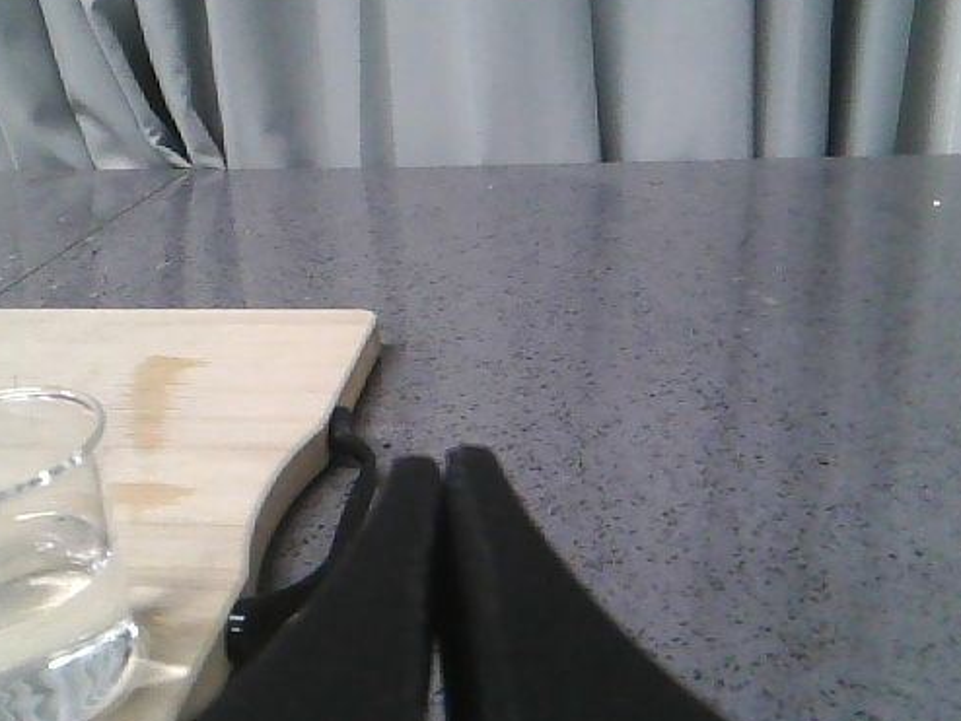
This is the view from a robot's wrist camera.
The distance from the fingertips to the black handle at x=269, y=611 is 15 cm.
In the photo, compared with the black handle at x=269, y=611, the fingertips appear higher.
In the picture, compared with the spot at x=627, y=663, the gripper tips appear higher.
